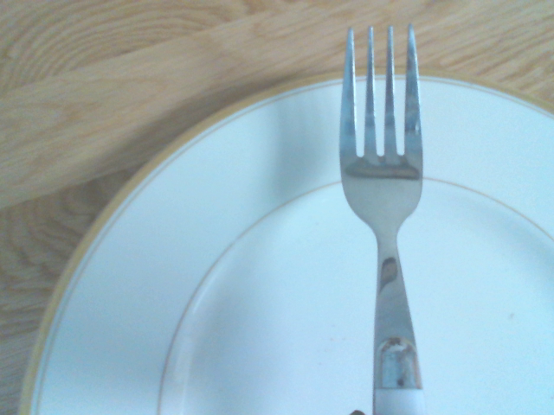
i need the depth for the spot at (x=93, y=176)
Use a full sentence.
The distance from the camera to the spot at (x=93, y=176) is 210 millimeters.

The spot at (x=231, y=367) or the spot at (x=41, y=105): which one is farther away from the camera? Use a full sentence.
Of the spot at (x=231, y=367) and the spot at (x=41, y=105), the one farther from the camera is the spot at (x=41, y=105).

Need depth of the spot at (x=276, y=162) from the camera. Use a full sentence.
The estimated depth of the spot at (x=276, y=162) from the camera is 195 millimeters.

